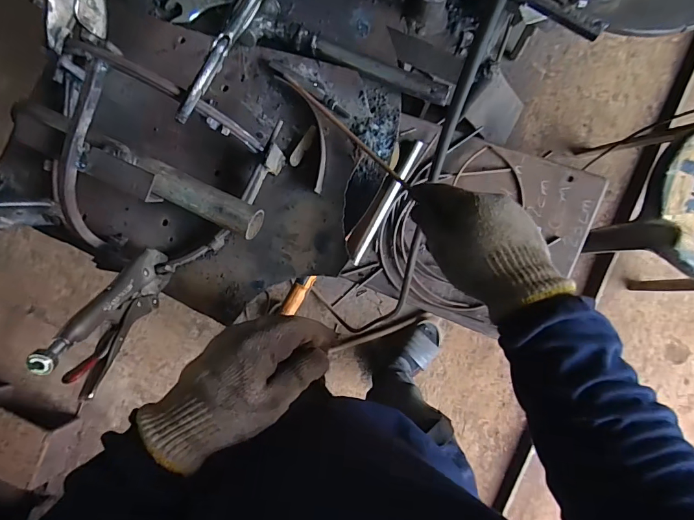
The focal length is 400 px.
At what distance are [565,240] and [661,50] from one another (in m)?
0.921

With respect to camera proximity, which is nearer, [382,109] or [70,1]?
[70,1]

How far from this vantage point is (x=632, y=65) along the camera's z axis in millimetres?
1172

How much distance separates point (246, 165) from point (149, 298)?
162mm

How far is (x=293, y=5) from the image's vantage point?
0.468 m

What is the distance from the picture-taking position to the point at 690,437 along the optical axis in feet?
3.876

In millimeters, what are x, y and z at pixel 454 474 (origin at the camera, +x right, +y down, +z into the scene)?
(115, 229, 427)

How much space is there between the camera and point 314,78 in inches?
17.13

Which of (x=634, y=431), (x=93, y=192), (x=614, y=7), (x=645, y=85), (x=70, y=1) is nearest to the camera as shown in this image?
(x=634, y=431)

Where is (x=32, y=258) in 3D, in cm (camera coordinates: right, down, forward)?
(-109.2, -0.6, 139.0)

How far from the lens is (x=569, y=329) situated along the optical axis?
0.288m

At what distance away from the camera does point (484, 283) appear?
1.046 ft

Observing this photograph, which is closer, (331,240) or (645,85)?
(331,240)

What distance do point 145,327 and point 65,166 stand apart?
1.128 metres

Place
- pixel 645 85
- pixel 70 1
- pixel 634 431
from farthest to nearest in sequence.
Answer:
pixel 645 85 → pixel 70 1 → pixel 634 431

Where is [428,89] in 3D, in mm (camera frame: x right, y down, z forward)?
(86, -181, 425)

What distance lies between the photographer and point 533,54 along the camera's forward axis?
1215 millimetres

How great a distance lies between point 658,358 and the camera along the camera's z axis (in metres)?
1.150

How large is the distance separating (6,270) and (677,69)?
7.325ft

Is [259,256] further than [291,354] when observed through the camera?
Yes

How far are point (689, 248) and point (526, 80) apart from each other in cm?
72.4

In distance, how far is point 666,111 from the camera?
1.137 meters

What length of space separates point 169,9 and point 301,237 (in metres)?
0.330
